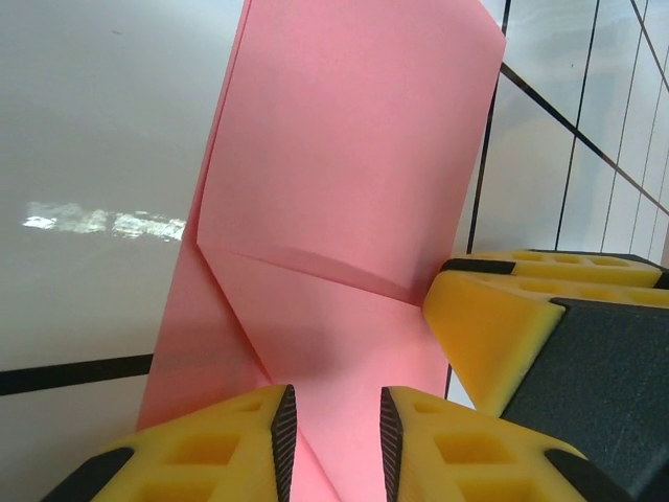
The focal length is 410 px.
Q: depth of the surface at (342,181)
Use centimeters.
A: 10.8 cm
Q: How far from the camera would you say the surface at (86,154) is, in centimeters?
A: 6.7 cm
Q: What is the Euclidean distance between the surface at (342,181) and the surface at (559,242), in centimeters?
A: 17.8 cm
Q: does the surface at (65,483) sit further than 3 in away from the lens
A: No
